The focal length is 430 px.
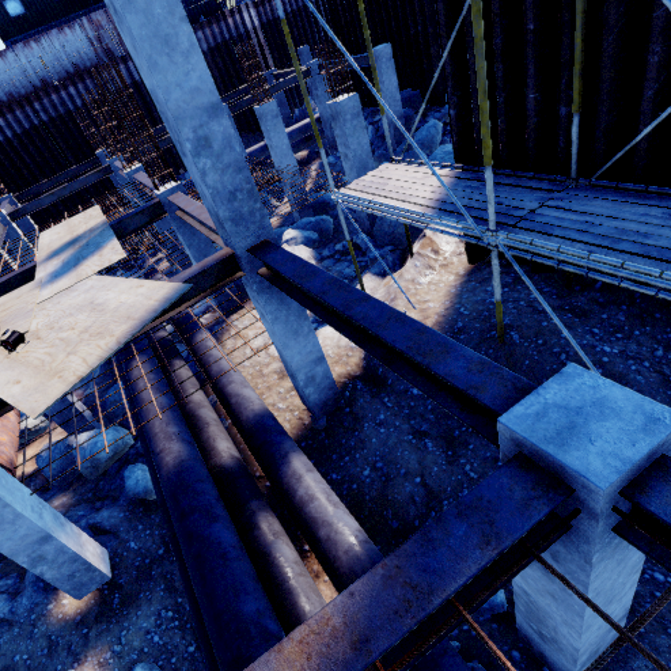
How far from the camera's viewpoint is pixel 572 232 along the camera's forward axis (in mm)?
5429

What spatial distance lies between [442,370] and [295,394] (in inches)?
231

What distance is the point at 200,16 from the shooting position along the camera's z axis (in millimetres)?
27431

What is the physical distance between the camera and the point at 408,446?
7.00 m

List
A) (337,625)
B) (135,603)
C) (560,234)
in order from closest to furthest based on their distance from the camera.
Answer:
(337,625), (560,234), (135,603)

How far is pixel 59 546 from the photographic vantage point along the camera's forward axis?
243 inches

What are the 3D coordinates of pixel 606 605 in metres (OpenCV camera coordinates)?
(1.91, 1.92, 3.14)

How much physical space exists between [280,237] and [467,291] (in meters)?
9.14

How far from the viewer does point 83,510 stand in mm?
8983

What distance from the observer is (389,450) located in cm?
716

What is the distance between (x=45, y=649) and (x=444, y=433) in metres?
7.42

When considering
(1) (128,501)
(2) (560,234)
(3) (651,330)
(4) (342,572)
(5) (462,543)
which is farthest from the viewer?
(1) (128,501)

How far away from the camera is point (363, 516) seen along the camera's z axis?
22.0 ft

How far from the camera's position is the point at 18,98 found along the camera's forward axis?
2403cm

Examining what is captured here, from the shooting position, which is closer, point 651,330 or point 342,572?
point 342,572

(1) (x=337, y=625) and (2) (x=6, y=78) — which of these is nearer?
(1) (x=337, y=625)

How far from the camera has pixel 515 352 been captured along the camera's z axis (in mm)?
6792

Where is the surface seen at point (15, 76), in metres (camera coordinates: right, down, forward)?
(-17.81, -14.31, 23.67)

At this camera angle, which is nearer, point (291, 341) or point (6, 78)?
point (291, 341)

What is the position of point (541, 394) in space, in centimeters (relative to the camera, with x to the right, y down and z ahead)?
(117, 35, 256)

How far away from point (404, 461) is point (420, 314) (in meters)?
2.86

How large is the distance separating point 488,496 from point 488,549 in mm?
286

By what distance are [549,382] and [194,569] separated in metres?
4.23
